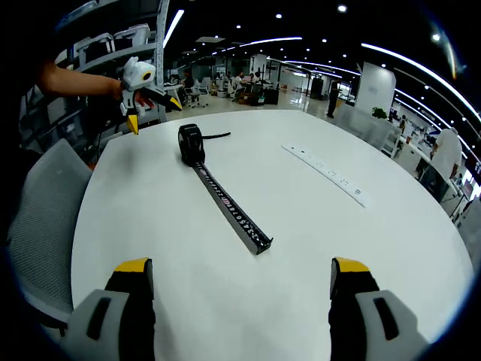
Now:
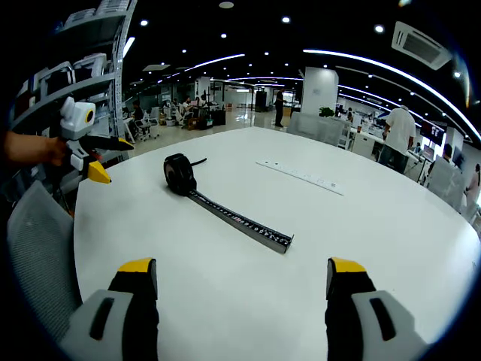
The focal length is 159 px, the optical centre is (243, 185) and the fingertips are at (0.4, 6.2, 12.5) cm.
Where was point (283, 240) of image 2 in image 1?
[260, 240]
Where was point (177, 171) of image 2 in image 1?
[186, 140]
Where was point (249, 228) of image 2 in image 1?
[233, 215]
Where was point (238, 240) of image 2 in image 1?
[219, 226]
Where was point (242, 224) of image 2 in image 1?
[227, 208]
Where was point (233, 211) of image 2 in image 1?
[226, 192]
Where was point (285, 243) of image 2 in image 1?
[262, 244]
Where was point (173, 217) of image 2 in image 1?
[173, 187]
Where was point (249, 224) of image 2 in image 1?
[235, 210]
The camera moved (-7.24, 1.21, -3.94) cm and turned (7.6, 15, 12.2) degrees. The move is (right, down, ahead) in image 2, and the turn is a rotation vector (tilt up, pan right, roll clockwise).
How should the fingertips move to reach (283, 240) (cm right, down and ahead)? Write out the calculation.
Same point in image 1: (260, 240)
Lens distortion: small
Without the rotation = (260, 240) rotated by (-7.6, -15, -12.2) degrees = (232, 264)
Disparity in x = 232 - 283 = -51 px
Pixels from centre = 232 - 243 = -11 px
Depth = (focal length * move right - pixels from centre * move ahead) / disparity = (159 * (-7.24) - (-11) * (-3.94)) / (-51) = (-1151.16 - 43.34) / (-51) = -1194.5 / (-51) = 23.4 cm
Right of the camera: about 6.3 cm
Down from the camera: about 8.6 cm
From the fingertips = (right, down, depth) - fingertips = (6.3, 8.6, 23.4) - (0.4, 6.2, 12.5) = (5.9, 2.4, 10.9) cm
Would closing now pinch that exact spot? no
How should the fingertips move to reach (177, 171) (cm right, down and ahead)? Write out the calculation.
Same point in image 1: (186, 140)
Lens distortion: small
Without the rotation = (186, 140) rotated by (-7.6, -15, -12.2) degrees = (128, 176)
Disparity in x = 128 - 177 = -49 px
Pixels from centre = 128 - 243 = -115 px
Depth = (focal length * move right - pixels from centre * move ahead) / disparity = (159 * (-7.24) - (-115) * (-3.94)) / (-49) = (-1151.16 - 453.1) / (-49) = -1604.26 / (-49) = 32.7 cm
Right of the camera: about -14.4 cm
Down from the camera: about -3.3 cm
From the fingertips = (right, down, depth) - fingertips = (-14.4, -3.3, 32.7) - (0.4, 6.2, 12.5) = (-14.8, -9.5, 20.2) cm
Would closing now pinch that exact spot? no
